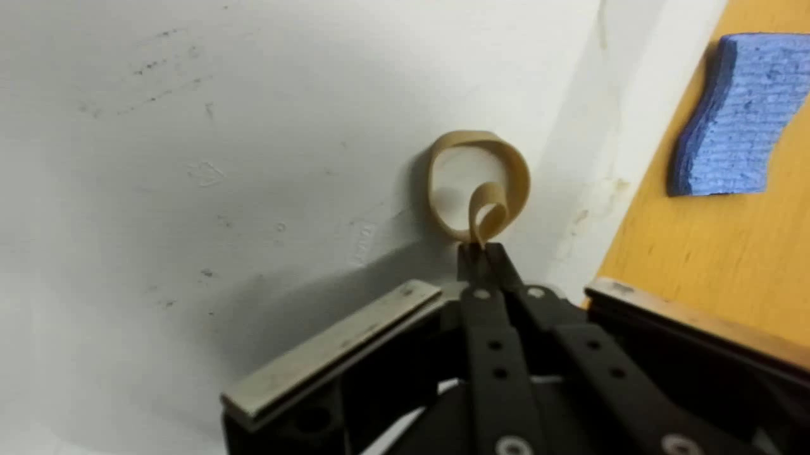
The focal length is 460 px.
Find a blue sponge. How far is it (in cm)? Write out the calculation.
Position in the image: (740, 121)
Edge pixels: (698, 100), (782, 131)
Span in pixels = sqrt((782 - 698)^2 + (131 - 100)^2) = 90 px
Physical span: about 6.1 cm
Distance = focal length * physical span / span in pixels = 460 * 6.1 / 90 = 31.2 cm
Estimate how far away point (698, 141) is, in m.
0.323
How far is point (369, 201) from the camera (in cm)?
18.6
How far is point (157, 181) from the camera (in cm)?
17.6
